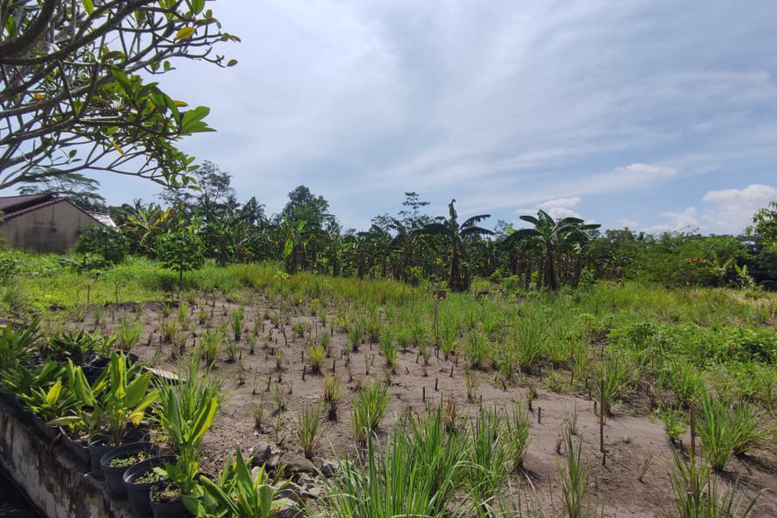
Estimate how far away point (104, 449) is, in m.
2.607
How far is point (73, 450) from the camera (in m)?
2.770
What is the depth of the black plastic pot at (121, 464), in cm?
239.1
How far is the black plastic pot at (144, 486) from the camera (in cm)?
221.3
